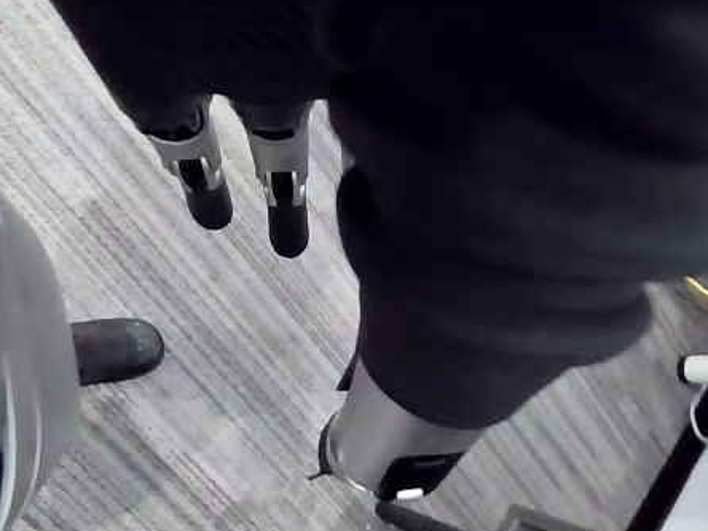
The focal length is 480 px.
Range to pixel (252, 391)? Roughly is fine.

0.60 m

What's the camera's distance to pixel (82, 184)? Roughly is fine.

0.54 m

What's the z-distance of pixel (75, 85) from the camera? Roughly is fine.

0.55 m

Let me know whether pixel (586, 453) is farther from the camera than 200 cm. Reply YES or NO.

NO

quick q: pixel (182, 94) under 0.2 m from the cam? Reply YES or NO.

YES

